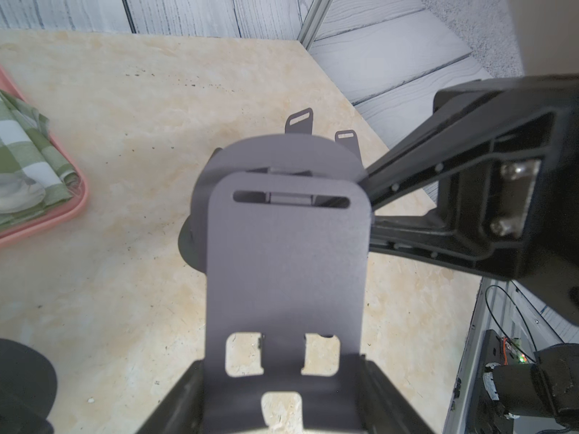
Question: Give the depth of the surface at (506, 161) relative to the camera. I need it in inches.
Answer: 3.3 in

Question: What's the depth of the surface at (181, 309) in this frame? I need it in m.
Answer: 0.229 m

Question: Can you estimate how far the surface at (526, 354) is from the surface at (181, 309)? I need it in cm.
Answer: 62.2 cm

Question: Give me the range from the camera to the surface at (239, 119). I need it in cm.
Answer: 40.9 cm

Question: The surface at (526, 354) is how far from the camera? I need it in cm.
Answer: 46.9 cm

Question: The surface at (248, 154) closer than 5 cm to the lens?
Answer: No

